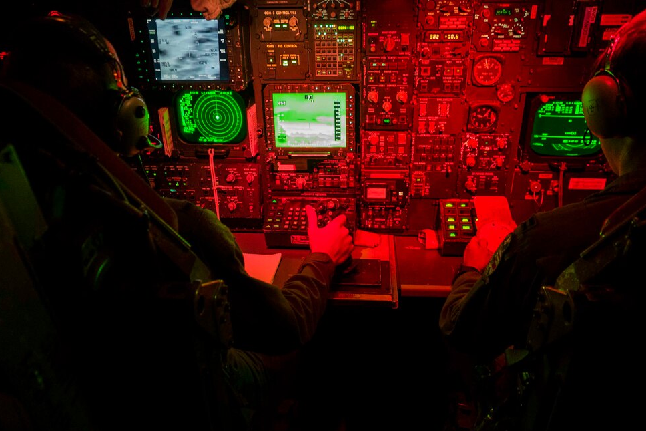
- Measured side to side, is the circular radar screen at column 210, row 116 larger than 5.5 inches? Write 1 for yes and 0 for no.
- 1
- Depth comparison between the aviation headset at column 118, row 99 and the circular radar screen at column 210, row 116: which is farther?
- the circular radar screen
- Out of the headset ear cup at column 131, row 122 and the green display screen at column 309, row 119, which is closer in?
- It looks like the headset ear cup is nearer.
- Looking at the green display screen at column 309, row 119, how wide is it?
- I'd put it at 18.1 centimetres.
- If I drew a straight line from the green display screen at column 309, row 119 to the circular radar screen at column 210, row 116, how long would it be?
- 25.9 centimetres
